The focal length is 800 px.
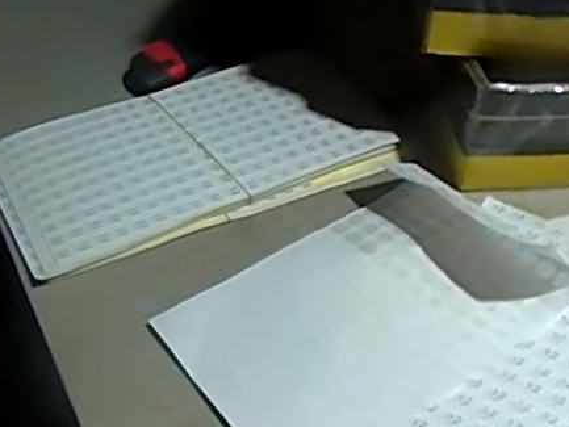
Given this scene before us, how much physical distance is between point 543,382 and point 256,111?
0.803ft

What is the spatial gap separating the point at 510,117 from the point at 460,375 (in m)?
0.150

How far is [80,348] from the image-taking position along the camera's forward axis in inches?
15.76

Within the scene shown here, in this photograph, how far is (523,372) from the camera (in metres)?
0.386

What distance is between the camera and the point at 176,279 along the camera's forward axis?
0.433 meters

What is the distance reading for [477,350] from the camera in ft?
1.298

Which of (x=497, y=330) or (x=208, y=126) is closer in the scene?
(x=497, y=330)

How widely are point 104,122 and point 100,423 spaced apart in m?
0.208

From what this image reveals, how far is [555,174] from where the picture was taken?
0.482 m

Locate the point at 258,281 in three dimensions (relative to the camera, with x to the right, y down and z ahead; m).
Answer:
(-0.014, 0.037, 0.431)

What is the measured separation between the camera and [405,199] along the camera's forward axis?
0.476m

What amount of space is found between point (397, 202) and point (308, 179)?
2.18 inches

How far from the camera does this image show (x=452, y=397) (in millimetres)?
375

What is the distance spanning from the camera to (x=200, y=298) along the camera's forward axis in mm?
422

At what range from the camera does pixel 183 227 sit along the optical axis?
459 millimetres

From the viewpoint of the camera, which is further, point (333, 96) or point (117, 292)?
point (333, 96)

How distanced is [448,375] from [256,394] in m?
0.092

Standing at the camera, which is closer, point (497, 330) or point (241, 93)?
point (497, 330)

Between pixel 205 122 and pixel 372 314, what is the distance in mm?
176

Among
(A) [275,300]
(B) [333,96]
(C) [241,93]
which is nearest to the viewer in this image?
(A) [275,300]

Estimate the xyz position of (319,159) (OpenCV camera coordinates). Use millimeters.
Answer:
(21, -33, 495)

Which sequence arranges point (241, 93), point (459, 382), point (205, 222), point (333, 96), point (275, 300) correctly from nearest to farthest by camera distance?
1. point (459, 382)
2. point (275, 300)
3. point (205, 222)
4. point (241, 93)
5. point (333, 96)

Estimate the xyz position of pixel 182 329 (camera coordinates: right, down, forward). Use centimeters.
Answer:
(-5.3, 5.9, 40.7)
